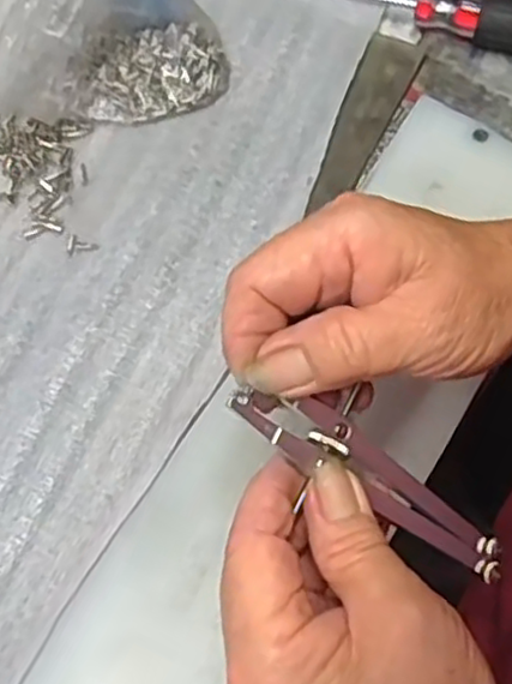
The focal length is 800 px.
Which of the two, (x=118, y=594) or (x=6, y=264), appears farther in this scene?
(x=6, y=264)

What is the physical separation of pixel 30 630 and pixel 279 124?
247 millimetres

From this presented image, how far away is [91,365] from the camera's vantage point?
0.353 metres

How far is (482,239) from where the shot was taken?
9.20 inches

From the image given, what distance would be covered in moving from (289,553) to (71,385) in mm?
164

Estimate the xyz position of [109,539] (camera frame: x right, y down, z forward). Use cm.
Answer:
(-5.8, 8.0, 32.4)

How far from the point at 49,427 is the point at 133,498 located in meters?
0.049

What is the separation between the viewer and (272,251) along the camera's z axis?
22.8cm

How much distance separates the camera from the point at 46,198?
0.383 metres

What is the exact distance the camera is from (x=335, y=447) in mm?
239

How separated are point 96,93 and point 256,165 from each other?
8.3cm

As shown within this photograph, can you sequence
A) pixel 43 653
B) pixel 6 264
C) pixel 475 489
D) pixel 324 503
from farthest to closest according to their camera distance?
pixel 475 489 > pixel 6 264 > pixel 43 653 > pixel 324 503

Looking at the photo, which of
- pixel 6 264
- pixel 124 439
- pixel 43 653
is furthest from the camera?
pixel 6 264

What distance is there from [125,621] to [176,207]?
0.599 feet

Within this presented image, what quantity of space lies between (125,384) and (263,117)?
14.4 centimetres

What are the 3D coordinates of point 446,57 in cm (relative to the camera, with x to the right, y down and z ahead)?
(9.5, -14.0, 40.1)

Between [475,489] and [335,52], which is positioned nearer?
[335,52]

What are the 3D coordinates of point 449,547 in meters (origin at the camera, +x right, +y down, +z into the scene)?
(0.065, 0.069, 0.259)

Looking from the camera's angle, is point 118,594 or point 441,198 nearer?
point 118,594

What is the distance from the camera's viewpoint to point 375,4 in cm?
40.4

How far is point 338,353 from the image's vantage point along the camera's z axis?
22.2 centimetres

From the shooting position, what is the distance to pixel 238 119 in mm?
391

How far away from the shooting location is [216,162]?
38.4 cm
